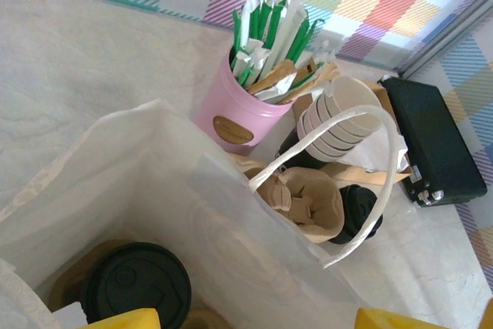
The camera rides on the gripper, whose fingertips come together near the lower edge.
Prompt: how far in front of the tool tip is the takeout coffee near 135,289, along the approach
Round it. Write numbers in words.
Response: Thirteen centimetres

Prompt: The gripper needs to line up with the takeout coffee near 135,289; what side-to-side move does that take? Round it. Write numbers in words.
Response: Left nine centimetres

